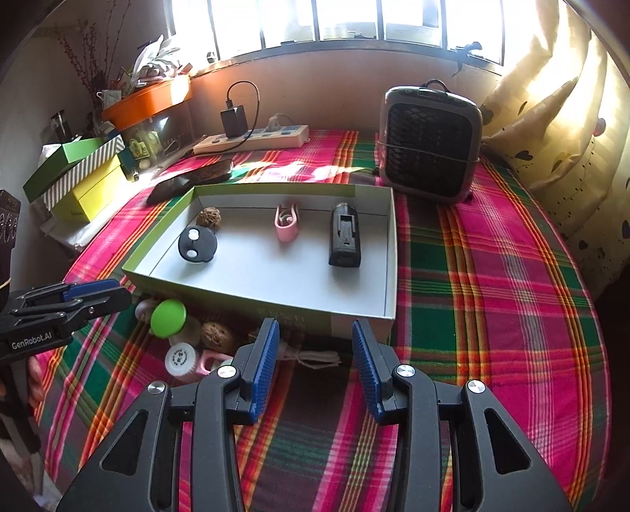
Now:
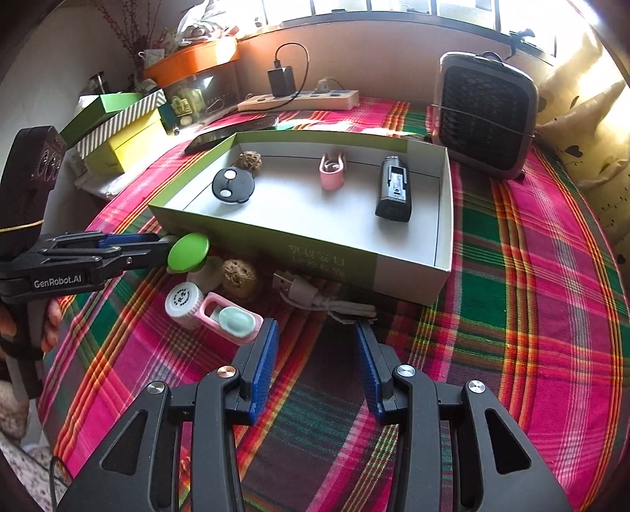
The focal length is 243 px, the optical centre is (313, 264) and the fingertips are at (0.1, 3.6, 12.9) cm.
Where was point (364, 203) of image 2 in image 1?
[318, 252]
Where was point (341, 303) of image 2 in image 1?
[309, 353]
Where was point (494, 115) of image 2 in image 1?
[438, 146]
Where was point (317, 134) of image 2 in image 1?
[270, 186]
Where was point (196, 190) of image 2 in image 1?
[163, 249]
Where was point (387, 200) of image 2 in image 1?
[338, 251]
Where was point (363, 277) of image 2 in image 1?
[321, 328]
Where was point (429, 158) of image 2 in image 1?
[376, 201]
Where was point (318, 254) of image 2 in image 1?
[281, 314]
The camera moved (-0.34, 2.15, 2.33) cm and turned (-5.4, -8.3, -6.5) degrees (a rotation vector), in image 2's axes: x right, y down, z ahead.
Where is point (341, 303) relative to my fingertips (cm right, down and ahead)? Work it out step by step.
In image 1: (309, 353)
Lens distortion: too large to triangulate
Depth by eye ≈ 12.9 cm
Right of the camera = (x - centre x) · depth / focal length = (341 - 313) · 12.9 / 243 = 1.5 cm
Down from the camera = (y - centre y) · depth / focal length = (303 - 264) · 12.9 / 243 = 2.1 cm
From the fingertips = (right, down, depth) - fingertips = (1.5, 2.1, 12.9) - (0.1, 3.6, 12.9) = (1.4, -1.5, 0.0) cm
Would the fingertips close on that exact spot? maybe
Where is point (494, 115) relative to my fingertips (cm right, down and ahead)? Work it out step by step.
In image 1: (438, 146)
Lens distortion: too large to triangulate
Depth by eye ≈ 15.2 cm
Right of the camera ≈ 17.7 cm
Down from the camera ≈ -14.5 cm
From the fingertips = (right, down, depth) - fingertips = (17.7, -14.5, 15.2) - (0.1, 3.6, 12.9) = (17.6, -18.1, 2.3) cm
Would the fingertips close on that exact spot? no
